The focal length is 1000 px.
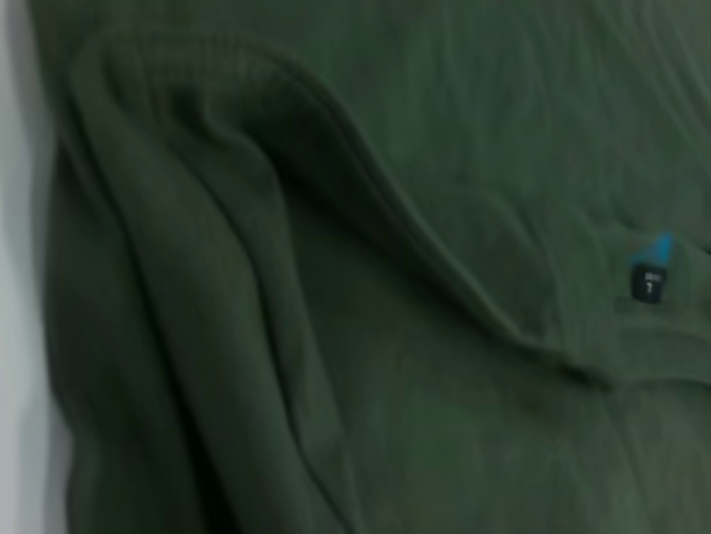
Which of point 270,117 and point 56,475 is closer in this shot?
point 56,475

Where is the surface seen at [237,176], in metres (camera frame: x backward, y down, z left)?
(-0.236, -0.021, 0.028)

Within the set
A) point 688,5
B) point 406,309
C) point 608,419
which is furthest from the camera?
point 688,5

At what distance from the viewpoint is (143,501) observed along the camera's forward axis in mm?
195

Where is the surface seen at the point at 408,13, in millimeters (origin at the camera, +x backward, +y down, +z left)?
(-336, -83, -17)

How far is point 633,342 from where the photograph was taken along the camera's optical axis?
0.360m

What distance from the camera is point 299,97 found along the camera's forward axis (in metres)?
0.238

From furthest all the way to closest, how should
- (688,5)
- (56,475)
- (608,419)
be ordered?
(688,5), (608,419), (56,475)

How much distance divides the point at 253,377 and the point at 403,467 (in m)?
0.056

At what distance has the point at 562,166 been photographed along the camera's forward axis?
373 millimetres

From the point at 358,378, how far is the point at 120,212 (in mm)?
76

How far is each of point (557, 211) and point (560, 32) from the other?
9.5 centimetres

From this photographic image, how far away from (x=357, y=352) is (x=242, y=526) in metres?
0.065

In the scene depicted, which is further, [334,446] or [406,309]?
[406,309]

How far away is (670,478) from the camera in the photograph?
0.344 meters

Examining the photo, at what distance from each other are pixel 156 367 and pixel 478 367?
0.115 meters

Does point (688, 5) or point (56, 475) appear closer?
point (56, 475)

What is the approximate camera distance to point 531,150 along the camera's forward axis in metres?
0.362

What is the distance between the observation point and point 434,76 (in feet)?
1.093

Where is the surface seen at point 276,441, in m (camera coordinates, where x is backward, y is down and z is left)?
(-0.211, 0.037, 0.017)

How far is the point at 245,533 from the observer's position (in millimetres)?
202

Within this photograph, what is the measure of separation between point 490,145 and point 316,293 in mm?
117

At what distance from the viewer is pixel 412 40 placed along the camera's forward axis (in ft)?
1.087
